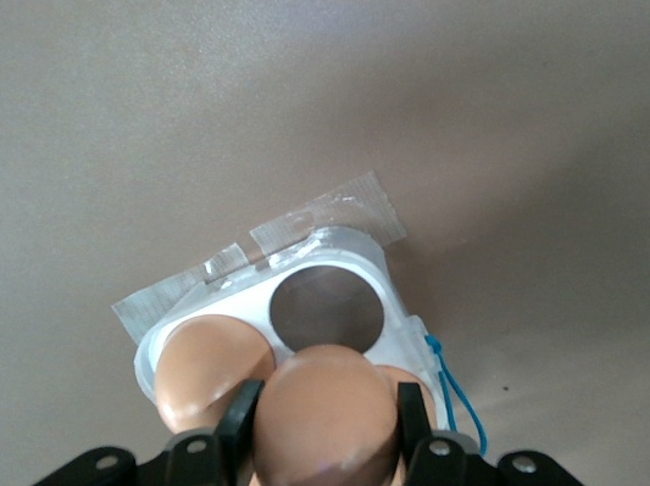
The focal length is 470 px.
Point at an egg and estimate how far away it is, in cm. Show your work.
Position in the image: (325, 443)
Edges: (254, 435), (396, 435)
Size in the image = 396 - 254 = 142 px
Real size ≈ 4.0 cm
Depth = focal length × real size / size in the image = 470 × 4.0 / 142 = 13.2 cm
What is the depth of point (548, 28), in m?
0.167
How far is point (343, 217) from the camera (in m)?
0.193
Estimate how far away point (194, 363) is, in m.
0.157
